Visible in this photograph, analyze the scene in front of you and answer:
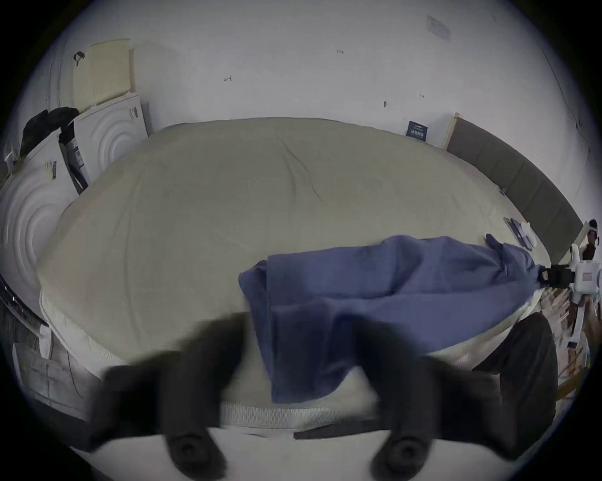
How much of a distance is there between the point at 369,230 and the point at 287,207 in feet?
0.422

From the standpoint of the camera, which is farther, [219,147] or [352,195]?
[219,147]

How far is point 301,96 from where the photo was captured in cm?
81.0

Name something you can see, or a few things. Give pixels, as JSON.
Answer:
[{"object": "shirt", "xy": [375, 293]}]

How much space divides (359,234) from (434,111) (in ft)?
4.496

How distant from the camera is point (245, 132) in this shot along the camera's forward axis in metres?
0.566

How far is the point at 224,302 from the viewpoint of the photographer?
16.7 centimetres

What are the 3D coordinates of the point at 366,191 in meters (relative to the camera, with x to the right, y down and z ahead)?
(0.126, -0.098, 0.325)

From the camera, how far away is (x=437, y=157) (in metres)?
0.663

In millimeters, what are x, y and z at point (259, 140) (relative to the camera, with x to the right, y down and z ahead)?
(-131, -320, 494)

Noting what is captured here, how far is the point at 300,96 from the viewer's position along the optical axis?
81.1 cm

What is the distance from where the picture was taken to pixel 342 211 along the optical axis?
27.4 cm

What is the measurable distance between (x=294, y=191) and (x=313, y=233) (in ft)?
0.334

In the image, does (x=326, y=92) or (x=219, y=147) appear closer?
(x=219, y=147)

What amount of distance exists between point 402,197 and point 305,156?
249 millimetres

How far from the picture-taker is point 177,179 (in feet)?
1.032

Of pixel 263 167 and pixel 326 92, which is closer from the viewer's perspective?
pixel 263 167

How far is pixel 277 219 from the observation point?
249mm
